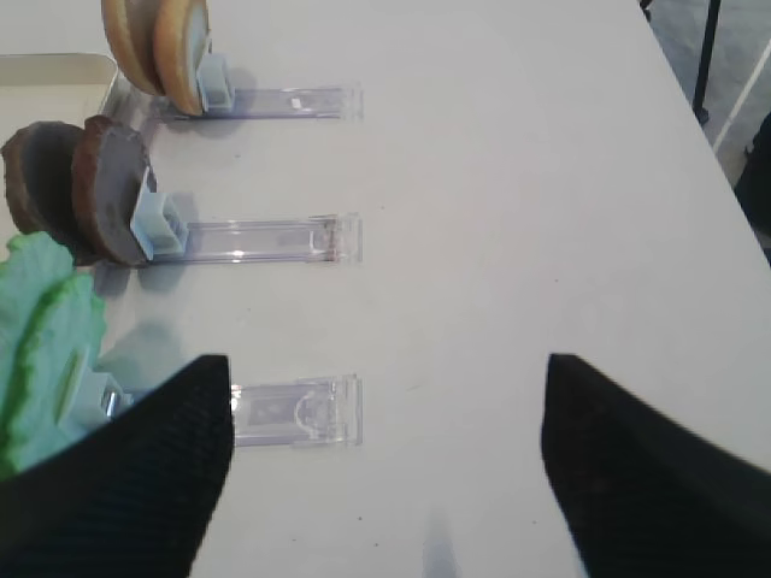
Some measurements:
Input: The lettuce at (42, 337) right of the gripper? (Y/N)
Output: N
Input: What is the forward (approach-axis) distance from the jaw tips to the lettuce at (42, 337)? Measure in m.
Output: 0.093 metres
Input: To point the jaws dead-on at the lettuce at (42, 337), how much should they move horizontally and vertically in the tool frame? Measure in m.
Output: 0.128 metres to the left / 0.036 metres down
